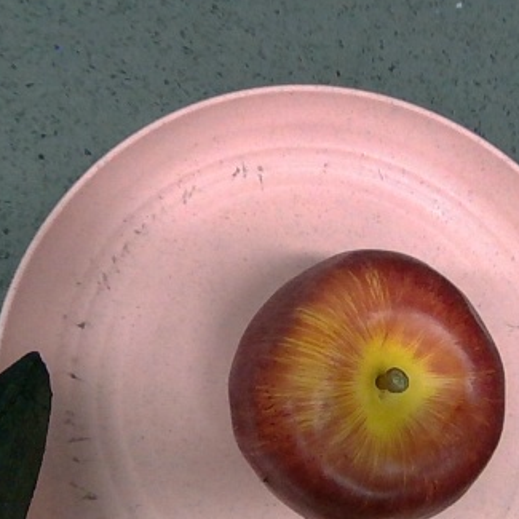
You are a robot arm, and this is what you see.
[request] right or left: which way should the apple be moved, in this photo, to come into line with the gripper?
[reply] left
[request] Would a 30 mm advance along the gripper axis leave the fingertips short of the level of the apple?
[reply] yes
